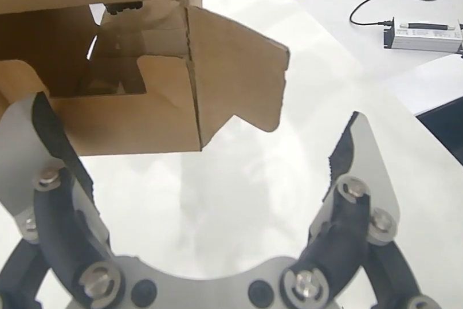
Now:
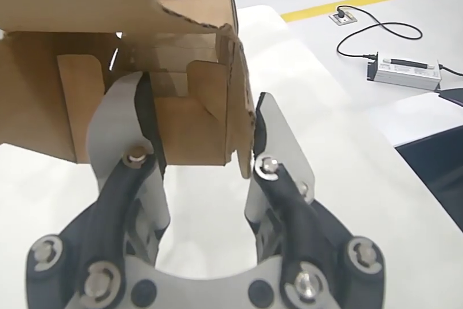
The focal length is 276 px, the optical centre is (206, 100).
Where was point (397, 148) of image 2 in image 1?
[418, 117]
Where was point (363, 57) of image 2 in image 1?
[378, 24]
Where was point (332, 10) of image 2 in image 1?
out of view
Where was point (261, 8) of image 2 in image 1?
out of view
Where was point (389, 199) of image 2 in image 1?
[413, 170]
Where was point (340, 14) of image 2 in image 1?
out of view
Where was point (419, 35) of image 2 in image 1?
out of view
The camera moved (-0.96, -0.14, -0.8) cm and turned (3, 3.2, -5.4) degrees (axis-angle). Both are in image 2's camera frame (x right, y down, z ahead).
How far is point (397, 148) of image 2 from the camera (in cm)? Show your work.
Same point in image 1: (418, 117)
Lens distortion: too large to triangulate
Estimated depth ≈ 61.3 cm
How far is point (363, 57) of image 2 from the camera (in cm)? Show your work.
Same point in image 1: (378, 24)
Lens distortion: small
Without the rotation = (378, 24) rotated by (-3, -3.2, 5.4) degrees = (361, 57)
Disparity in x = 361 - 363 = -2 px, too small to triangulate
Estimated depth ≈ 133.8 cm
